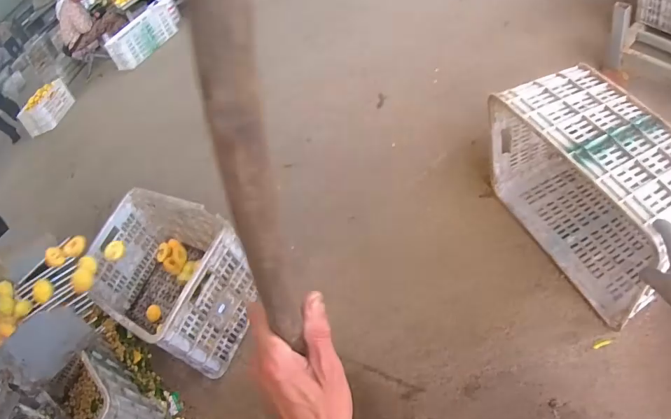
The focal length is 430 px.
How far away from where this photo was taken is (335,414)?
0.988 feet

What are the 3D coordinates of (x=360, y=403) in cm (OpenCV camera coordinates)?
(4.2, 43.7, 91.1)

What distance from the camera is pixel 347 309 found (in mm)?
1082

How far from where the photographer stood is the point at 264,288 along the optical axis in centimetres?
25.4

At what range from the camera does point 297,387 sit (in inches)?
11.63

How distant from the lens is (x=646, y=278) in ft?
1.500

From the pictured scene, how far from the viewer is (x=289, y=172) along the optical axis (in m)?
1.489

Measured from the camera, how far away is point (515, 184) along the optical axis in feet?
3.566

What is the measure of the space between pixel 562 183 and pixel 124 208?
1332mm

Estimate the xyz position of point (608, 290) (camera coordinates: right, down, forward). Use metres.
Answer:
(0.629, 0.183, 0.845)

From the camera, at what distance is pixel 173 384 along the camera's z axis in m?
1.121

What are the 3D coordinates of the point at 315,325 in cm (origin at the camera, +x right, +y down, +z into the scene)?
(-1.7, 8.6, 31.5)

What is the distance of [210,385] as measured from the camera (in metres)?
1.098
